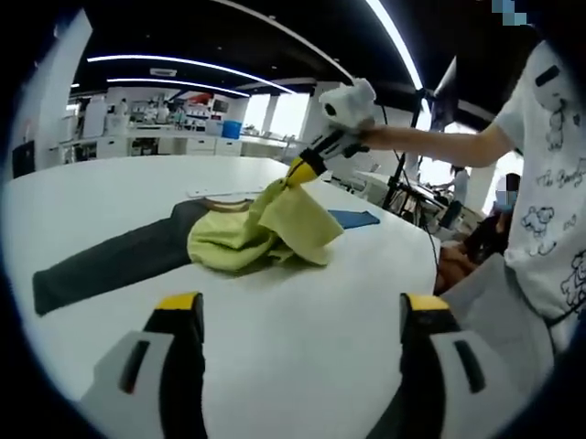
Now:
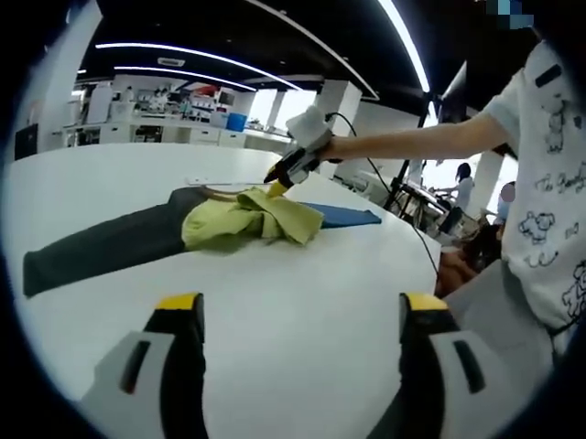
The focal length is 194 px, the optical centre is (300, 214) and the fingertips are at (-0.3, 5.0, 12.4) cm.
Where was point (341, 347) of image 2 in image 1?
[344, 347]
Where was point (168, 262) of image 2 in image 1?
[173, 275]
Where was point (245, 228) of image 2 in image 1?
[247, 238]
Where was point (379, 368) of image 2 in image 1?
[380, 368]
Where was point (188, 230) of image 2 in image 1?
[192, 244]
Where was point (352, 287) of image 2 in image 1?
[352, 289]
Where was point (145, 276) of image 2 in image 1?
[153, 290]
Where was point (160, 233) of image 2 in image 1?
[166, 248]
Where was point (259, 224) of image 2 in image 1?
[261, 234]
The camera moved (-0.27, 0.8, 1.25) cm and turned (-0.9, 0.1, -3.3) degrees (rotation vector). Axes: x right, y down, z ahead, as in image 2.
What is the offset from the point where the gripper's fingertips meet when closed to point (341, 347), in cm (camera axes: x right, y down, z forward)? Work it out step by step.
In image 1: (344, 347)
Lens distortion: too large to triangulate
Depth ≈ 18.3 cm
Right of the camera ≈ 4.8 cm
Down from the camera ≈ 15.4 cm
From the fingertips = (right, down, depth) − fingertips = (4.8, 15.4, 18.3) − (-0.3, 5.0, 12.4) = (5.1, 10.4, 5.9) cm
Between the fingers? no
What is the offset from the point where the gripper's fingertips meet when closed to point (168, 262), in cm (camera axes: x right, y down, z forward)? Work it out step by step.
In image 1: (173, 275)
Lens distortion: too large to triangulate
Depth ≈ 21.0 cm
Right of the camera ≈ -17.7 cm
Down from the camera ≈ 6.5 cm
From the fingertips = (right, down, depth) − fingertips = (-17.7, 6.5, 21.0) − (-0.3, 5.0, 12.4) = (-17.4, 1.5, 8.6) cm
Between the fingers? no
